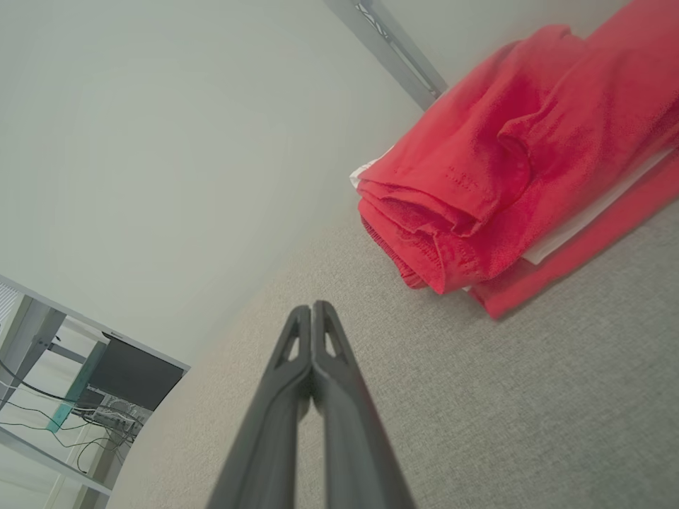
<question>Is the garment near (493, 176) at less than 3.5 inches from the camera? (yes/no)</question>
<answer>No.</answer>
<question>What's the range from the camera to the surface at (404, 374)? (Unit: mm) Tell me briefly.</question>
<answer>Along the camera's viewing axis, the surface at (404, 374) is 225 millimeters out.</answer>
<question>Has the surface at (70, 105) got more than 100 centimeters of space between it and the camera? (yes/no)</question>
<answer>No.</answer>
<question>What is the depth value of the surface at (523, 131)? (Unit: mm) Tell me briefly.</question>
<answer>The surface at (523, 131) has a depth from the camera of 193 millimeters.</answer>
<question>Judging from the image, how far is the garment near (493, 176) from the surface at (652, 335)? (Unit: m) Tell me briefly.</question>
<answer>The garment near (493, 176) and the surface at (652, 335) sit about 0.101 meters from each other.</answer>
